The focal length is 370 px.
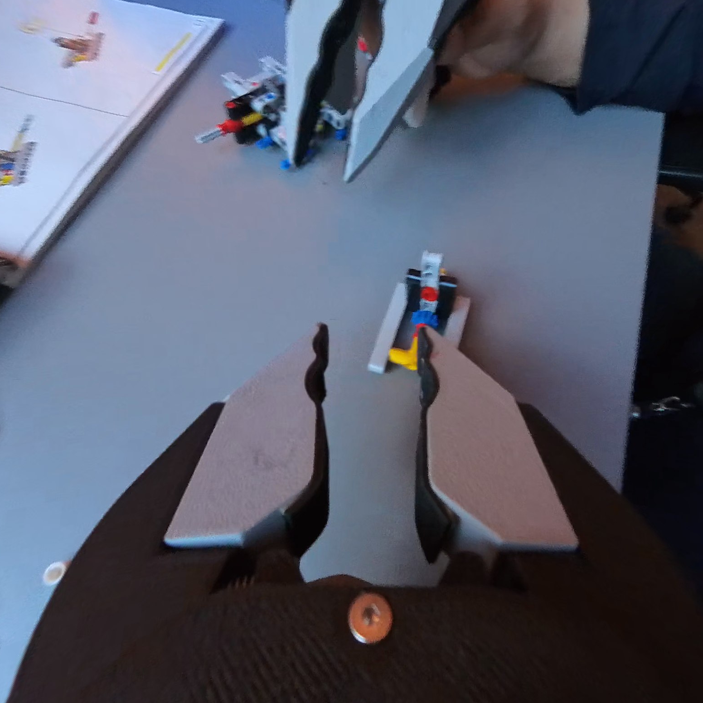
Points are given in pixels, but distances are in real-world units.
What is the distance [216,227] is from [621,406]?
0.817 ft

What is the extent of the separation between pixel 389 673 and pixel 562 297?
212 millimetres

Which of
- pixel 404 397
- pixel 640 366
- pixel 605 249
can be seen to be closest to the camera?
pixel 404 397

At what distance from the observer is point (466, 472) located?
0.239 ft

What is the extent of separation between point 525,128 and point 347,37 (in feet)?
0.493

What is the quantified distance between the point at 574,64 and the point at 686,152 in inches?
4.69

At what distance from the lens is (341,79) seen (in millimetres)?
211

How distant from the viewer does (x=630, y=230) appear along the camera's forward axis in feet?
0.732

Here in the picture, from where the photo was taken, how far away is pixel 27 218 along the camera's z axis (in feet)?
0.761

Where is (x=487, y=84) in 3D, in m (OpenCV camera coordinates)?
(0.110, -0.210, 0.289)

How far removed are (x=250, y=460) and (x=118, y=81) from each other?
336 mm

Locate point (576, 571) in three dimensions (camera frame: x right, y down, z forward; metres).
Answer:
(0.037, 0.036, 0.055)

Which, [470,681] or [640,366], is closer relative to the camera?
[470,681]

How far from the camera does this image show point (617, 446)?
0.168m

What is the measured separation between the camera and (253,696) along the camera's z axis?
42 mm

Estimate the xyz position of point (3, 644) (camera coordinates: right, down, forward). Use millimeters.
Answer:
(-133, 114, 146)

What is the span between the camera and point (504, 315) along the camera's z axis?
20.1 cm

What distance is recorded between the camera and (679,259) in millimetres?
327

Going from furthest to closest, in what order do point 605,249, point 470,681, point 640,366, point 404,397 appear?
point 640,366, point 605,249, point 404,397, point 470,681

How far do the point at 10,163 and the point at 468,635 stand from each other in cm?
34.5

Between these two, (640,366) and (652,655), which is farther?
(640,366)

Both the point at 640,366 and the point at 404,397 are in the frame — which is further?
the point at 640,366

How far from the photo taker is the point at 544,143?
25.8cm
